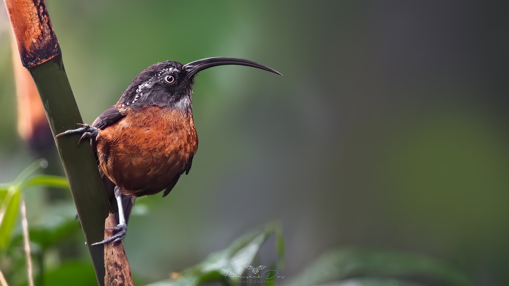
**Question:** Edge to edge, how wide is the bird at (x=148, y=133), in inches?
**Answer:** 2.1 inches

